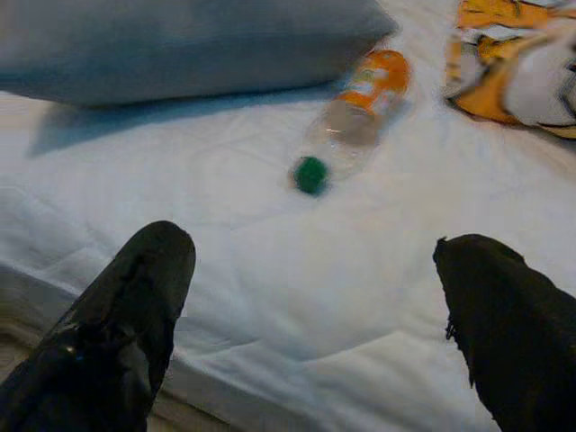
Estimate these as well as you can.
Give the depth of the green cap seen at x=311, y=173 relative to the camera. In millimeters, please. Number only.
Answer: 315
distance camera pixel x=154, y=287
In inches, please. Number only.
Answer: 3.0
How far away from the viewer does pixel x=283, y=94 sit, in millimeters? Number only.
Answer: 445
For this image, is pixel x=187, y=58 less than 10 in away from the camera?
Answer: no
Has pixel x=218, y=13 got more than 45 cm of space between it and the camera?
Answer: no
